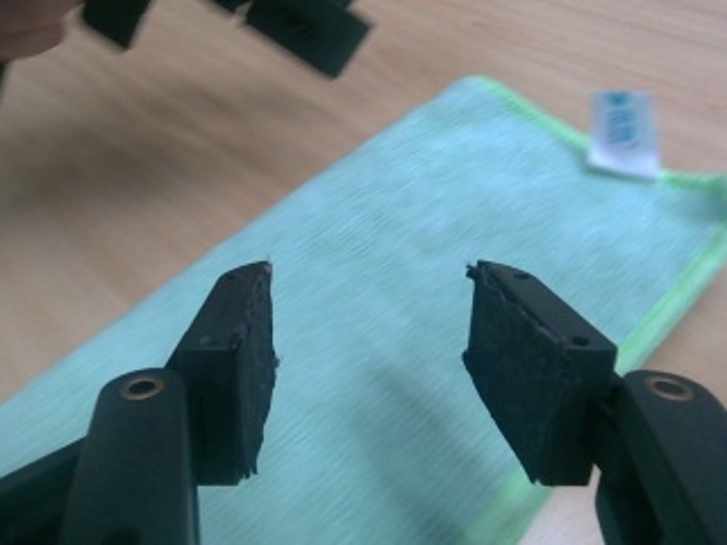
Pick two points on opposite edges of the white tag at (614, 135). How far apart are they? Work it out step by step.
True size ≈ 2.6 cm
Edge pixels: (591, 135), (655, 135)
Apparent size = 655 - 591 = 64 px
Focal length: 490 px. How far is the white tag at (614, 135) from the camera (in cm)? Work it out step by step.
Distance from the camera = focal length × true size / apparent size = 490 × 2.6 / 64 = 19.9 cm
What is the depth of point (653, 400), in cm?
6.3
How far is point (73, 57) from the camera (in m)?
0.29
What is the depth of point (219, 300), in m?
0.09
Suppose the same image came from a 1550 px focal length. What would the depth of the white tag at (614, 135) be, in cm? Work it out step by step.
Distance from the camera = focal length × true size / apparent size = 1550 × 2.6 / 64 = 63.0 cm
